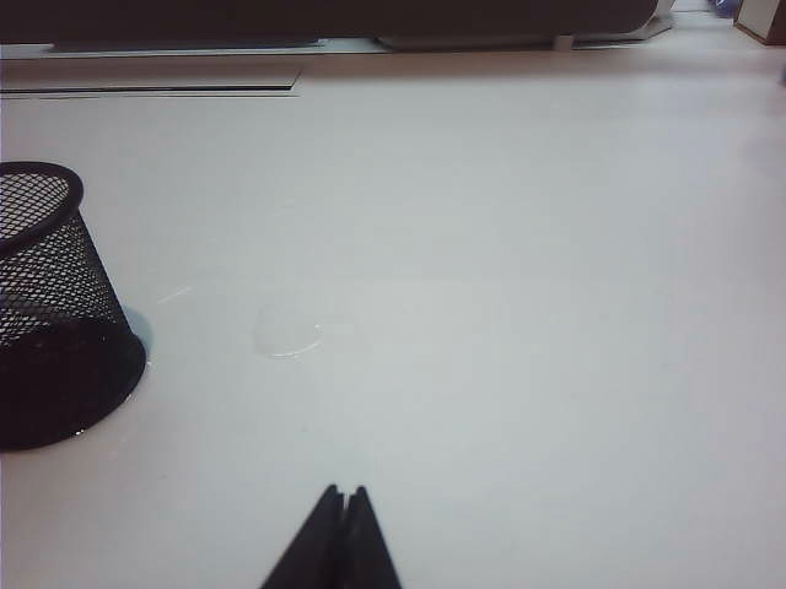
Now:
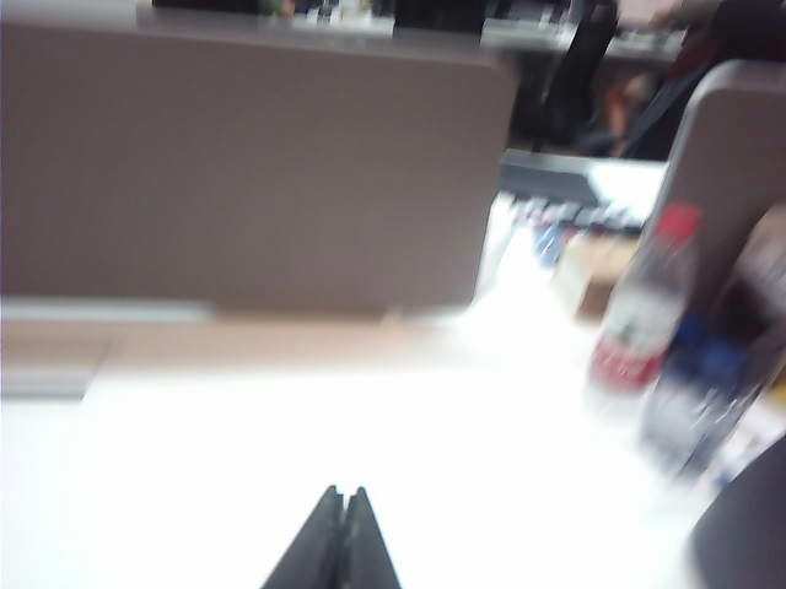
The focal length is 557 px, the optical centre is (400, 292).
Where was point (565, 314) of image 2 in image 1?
[750, 49]
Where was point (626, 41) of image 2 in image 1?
out of view
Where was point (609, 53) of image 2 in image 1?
out of view
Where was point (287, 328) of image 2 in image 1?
[458, 59]
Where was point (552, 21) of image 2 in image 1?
out of view
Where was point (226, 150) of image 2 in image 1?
out of view
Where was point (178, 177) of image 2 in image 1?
out of view
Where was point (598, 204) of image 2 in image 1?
out of view
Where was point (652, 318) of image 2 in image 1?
out of view
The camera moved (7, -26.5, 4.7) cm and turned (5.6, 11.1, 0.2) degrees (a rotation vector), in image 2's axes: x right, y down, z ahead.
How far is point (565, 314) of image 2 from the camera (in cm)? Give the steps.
Match in image 1: (750, 49)
Lens distortion: small
Without the rotation = (750, 49) rotated by (-5.6, -11.1, -0.2) degrees = (605, 129)
Shift in y = 129 - 314 = -185 px
Pixels from centre = 129 - 292 = -163 px
Depth = (focal length * move down - pixels from centre * move ahead) / shift = (557 * (-26.5) - (-163) * 4.7) / (-185) = (-14760.5 - (-766.1)) / (-185) = -13994.4 / (-185) = 75.6 cm
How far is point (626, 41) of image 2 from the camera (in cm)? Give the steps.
Match in image 1: out of view, so can't triangulate
Estimated depth: about 259.4 cm
